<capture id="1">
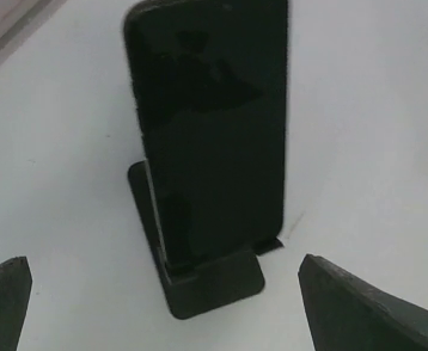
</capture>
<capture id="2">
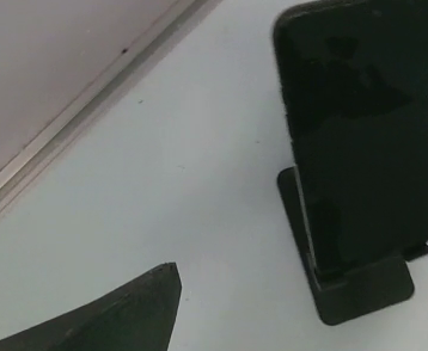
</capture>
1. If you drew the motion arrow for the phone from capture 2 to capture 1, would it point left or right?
left
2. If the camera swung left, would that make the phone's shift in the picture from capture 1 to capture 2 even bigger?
yes
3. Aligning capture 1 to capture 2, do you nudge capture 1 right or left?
right
